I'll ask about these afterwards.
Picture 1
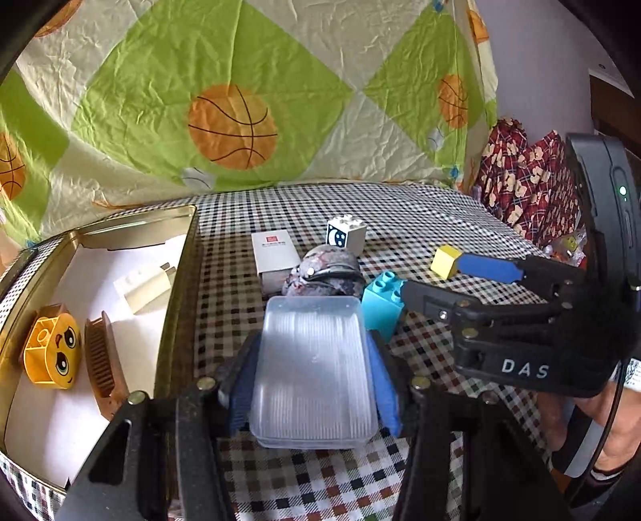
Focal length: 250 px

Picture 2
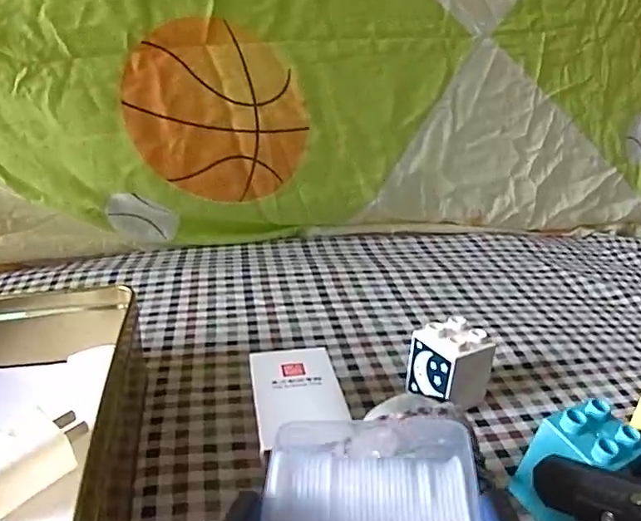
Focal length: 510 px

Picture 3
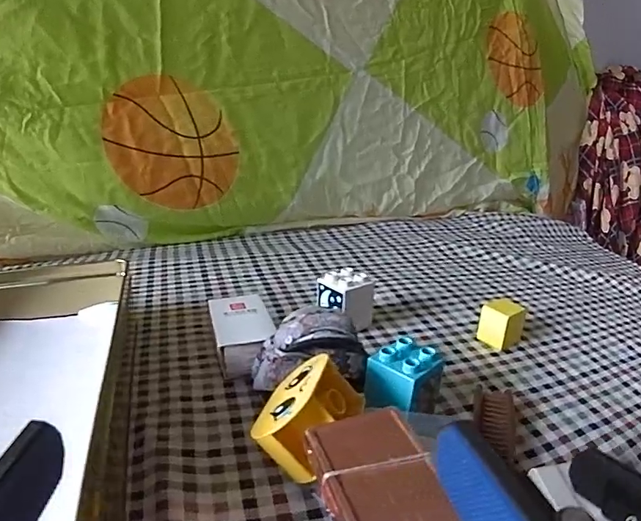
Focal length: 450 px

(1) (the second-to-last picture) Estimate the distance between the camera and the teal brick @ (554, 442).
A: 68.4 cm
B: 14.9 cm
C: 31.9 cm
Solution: B
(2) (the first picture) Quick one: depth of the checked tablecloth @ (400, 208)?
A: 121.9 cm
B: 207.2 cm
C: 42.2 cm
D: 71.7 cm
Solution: C
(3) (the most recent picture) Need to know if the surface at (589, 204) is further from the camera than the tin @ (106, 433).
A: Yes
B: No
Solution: A
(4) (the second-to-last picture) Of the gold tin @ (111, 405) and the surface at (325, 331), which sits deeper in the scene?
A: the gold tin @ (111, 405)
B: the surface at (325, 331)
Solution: B
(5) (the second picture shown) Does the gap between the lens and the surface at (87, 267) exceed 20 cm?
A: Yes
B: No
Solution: A
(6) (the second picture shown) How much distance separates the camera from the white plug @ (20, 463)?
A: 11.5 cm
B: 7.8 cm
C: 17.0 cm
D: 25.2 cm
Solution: C
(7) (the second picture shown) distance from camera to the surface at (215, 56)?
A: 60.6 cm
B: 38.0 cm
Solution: B
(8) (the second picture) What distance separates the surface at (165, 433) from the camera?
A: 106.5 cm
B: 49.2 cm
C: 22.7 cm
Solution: C
